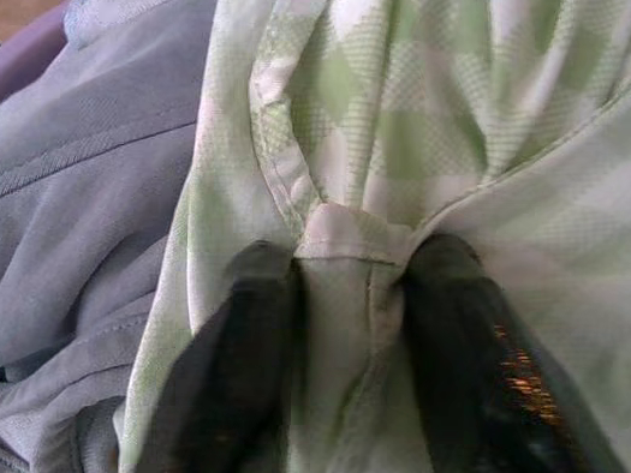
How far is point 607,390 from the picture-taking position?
92 millimetres

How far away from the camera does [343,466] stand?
0.283ft

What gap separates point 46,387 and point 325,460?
84mm

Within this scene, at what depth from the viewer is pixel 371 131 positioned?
0.303 ft

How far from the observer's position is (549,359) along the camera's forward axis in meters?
0.065

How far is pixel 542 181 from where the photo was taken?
0.310ft

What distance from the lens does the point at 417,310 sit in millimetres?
80

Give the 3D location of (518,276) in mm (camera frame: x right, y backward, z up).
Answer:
(40, -96, -8)

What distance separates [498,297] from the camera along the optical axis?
7.2 cm

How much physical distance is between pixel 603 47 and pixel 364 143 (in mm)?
51

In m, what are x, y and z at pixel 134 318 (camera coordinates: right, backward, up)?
(-0.045, -0.120, -0.020)

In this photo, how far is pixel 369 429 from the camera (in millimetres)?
85

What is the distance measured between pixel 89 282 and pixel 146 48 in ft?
0.239

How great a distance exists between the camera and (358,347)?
83mm

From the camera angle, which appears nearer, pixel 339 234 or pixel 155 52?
pixel 339 234

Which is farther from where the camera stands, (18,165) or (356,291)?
(18,165)

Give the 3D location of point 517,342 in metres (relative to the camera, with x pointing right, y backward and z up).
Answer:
(0.027, -0.065, -0.014)

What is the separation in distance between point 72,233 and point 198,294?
50mm

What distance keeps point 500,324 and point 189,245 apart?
63 millimetres

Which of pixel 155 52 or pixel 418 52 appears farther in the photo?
pixel 155 52
